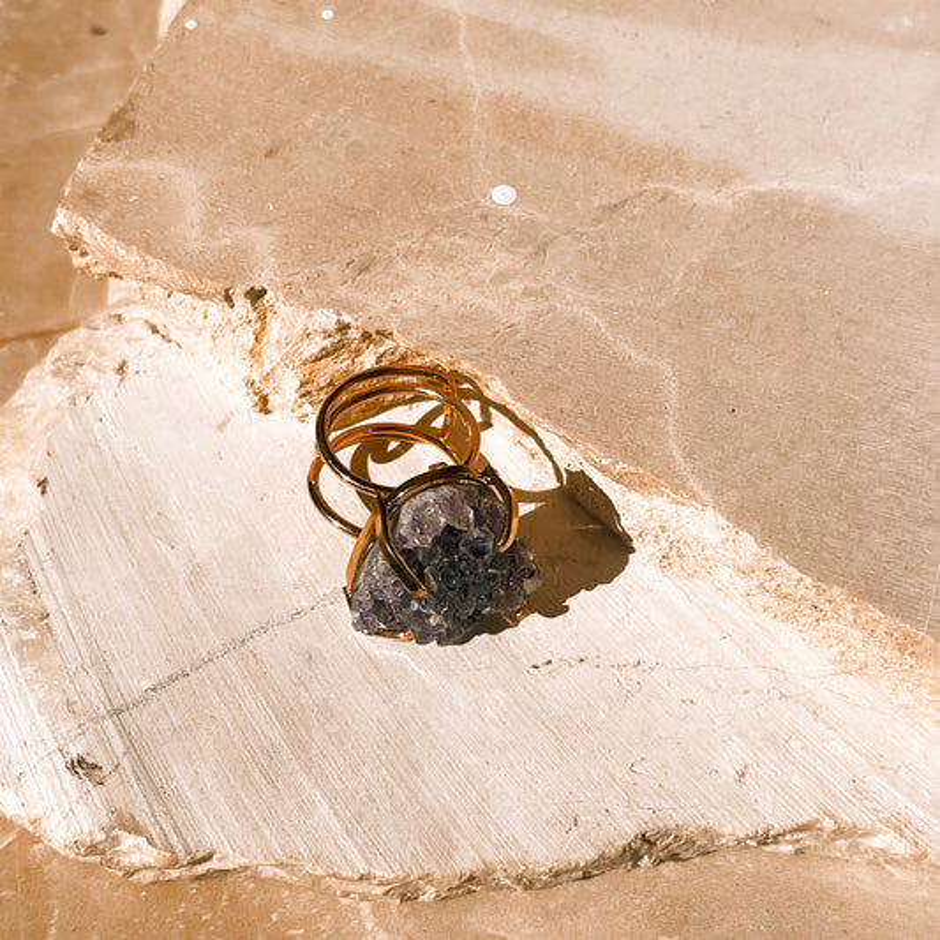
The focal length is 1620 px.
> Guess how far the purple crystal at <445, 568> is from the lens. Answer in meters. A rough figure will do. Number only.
0.20
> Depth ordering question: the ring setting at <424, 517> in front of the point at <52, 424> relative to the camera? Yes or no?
Yes
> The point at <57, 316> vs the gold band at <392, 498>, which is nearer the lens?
gold band at <392, 498>
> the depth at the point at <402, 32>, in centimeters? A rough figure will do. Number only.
25
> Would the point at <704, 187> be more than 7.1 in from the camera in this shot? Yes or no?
Yes
